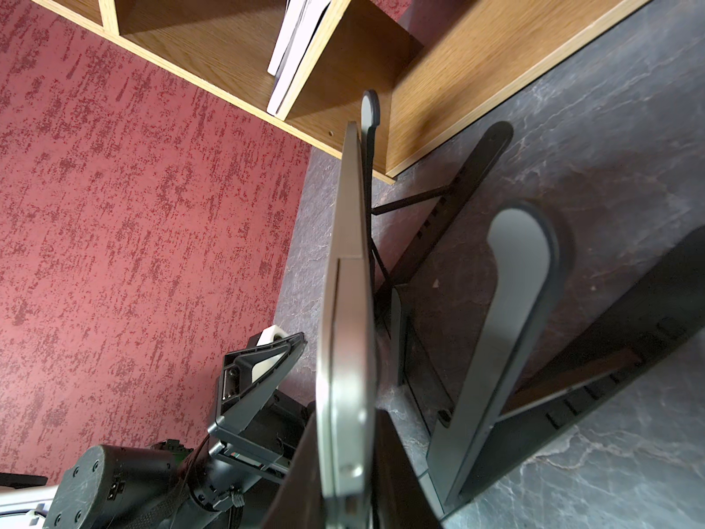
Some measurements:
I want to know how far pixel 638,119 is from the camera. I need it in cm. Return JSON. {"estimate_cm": 18.4}
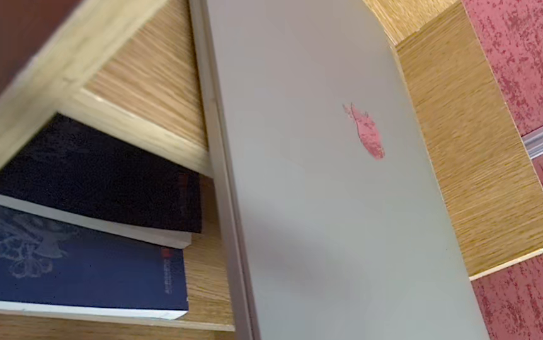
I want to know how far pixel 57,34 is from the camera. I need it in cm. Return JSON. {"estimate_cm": 11.1}
